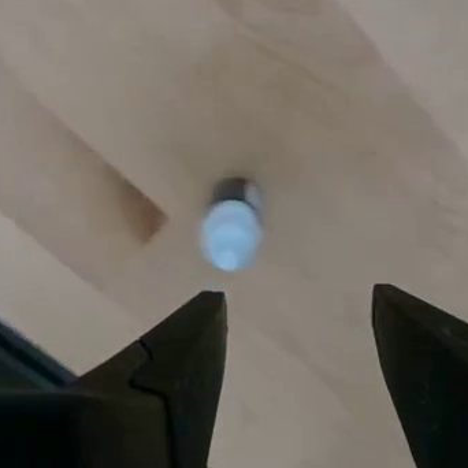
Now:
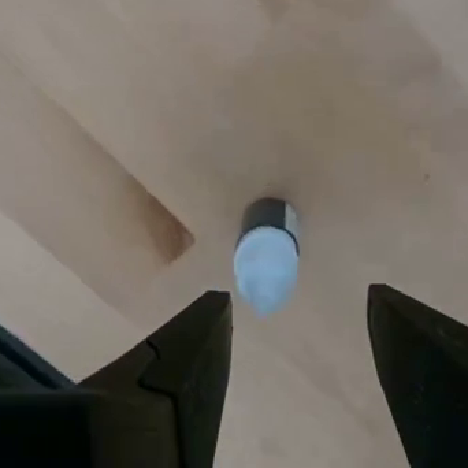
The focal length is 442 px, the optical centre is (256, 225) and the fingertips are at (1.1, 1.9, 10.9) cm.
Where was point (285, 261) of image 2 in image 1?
[248, 232]
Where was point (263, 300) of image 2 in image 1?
[229, 267]
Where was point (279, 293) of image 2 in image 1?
[244, 260]
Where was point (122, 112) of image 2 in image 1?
[98, 106]
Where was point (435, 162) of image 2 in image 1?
[379, 142]
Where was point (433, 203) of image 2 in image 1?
[379, 179]
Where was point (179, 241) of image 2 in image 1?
[154, 220]
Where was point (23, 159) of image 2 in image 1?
[6, 153]
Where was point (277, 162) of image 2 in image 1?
[239, 144]
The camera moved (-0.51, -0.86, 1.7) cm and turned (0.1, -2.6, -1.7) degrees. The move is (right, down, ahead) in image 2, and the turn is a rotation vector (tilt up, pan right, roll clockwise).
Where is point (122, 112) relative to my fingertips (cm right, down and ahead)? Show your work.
Same point in image 1: (98, 106)
Lens distortion: small, but the shift is too small to rely on once the turn is undone
Depth by eye ~ 15.3 cm
Right of the camera = (x - centre x) * depth / focal length = (122 - 256) * 15.3 / 442 = -4.6 cm
Down from the camera = (y - centre y) * depth / focal length = (112 - 225) * 15.3 / 442 = -3.9 cm
Offset = (right, down, depth) - fingertips = (-4.6, -3.9, 15.3) - (1.1, 1.9, 10.9) = (-5.7, -5.8, 4.4) cm
Between the fingers? no
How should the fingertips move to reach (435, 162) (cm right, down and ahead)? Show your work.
Same point in image 1: (379, 142)
Lens distortion: small
With the camera's turn undone = (379, 142) rotated by (-0.1, 2.6, 1.7) degrees = (403, 146)
Shift in x = 403 - 435 = -32 px
Pixels from centre = 403 - 256 = 147 px
Depth = (focal length * move right - pixels from centre * move ahead) / shift = (442 * (-0.51) - 147 * 1.7) / (-32) = (-225.42 - 249.9) / (-32) = -475.32 / (-32) = 14.9 cm
Right of the camera = (x - centre x) * depth / focal length = (435 - 256) * 14.9 / 442 = 6.0 cm
Down from the camera = (y - centre y) * depth / focal length = (162 - 225) * 14.9 / 442 = -2.1 cm
Offset = (right, down, depth) - fingertips = (6.0, -2.1, 14.9) - (1.1, 1.9, 10.9) = (4.9, -4.0, 4.0) cm
Between the fingers? no
